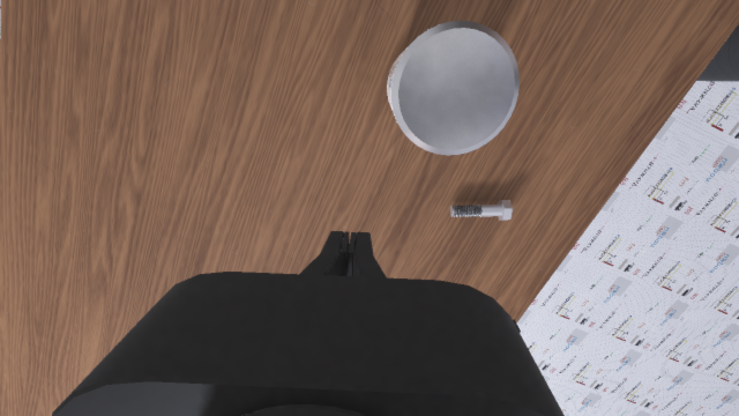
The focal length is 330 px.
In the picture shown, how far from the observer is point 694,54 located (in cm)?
27.8

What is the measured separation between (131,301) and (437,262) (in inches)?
13.92

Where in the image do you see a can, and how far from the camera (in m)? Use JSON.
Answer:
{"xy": [454, 87], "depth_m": 0.189}

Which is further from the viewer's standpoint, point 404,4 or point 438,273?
point 438,273

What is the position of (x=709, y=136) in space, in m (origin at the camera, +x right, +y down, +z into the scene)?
(1.072, -0.224, 1.049)

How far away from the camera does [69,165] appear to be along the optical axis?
32.7 cm

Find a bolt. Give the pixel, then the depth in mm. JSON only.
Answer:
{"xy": [484, 209], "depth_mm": 318}

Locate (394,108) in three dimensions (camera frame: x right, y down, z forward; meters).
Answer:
(0.015, -0.059, 0.197)

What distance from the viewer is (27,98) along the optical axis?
1.000ft

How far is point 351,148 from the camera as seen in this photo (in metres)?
0.314

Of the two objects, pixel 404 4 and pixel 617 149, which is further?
pixel 617 149

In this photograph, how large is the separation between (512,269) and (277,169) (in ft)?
0.874

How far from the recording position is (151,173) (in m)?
0.328

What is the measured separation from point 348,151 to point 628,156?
10.33 inches

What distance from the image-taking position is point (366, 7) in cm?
27.1

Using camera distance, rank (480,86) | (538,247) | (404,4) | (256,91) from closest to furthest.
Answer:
1. (480,86)
2. (404,4)
3. (256,91)
4. (538,247)

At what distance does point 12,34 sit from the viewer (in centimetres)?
28.5

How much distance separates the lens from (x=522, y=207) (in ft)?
1.088

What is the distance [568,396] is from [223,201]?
5.736 feet
